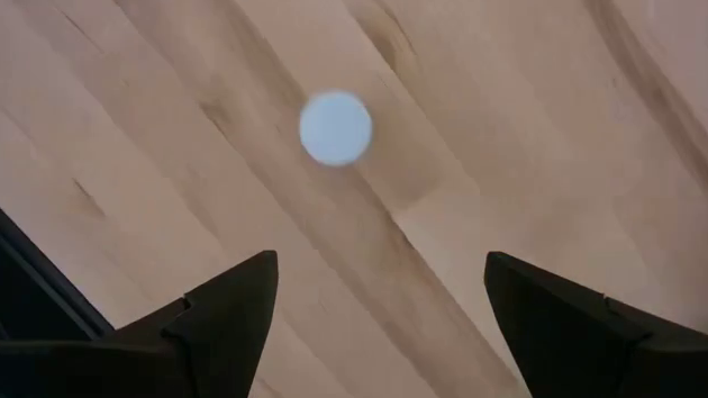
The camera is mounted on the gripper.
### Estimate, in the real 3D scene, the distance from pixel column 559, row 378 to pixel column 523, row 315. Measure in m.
0.015 m

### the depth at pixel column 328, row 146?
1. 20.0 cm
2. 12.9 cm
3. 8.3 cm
2. 12.9 cm

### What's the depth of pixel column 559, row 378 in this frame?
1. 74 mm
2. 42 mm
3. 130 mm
1. 74 mm

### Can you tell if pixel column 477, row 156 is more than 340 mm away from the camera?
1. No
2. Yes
1. No

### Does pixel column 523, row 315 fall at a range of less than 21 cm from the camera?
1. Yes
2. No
1. Yes

